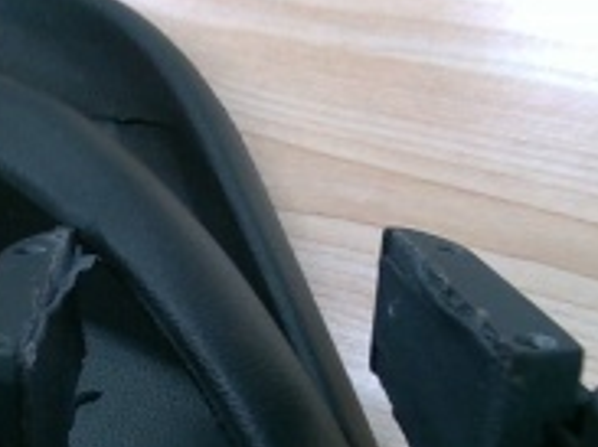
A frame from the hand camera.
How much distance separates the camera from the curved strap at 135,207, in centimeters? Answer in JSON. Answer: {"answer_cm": 9}
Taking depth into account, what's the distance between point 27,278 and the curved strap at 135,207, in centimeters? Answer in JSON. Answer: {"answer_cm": 2}
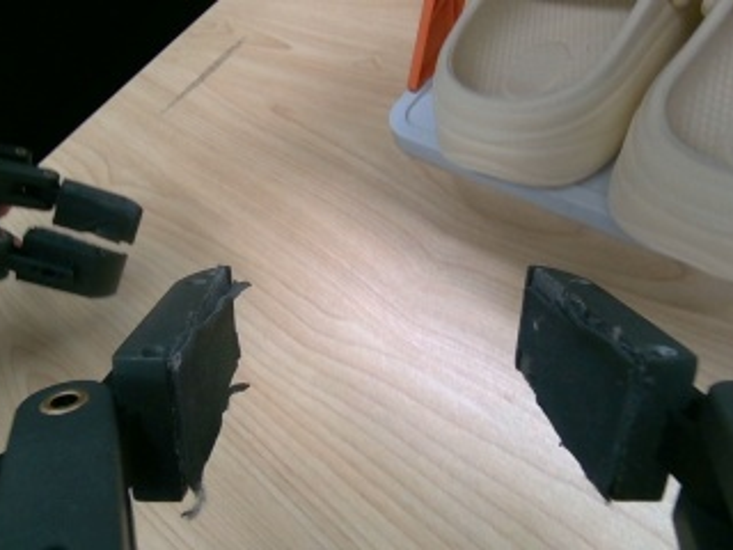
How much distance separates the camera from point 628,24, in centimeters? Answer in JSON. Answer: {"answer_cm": 19}
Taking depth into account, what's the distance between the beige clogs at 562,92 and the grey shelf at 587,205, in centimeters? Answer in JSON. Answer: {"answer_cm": 6}
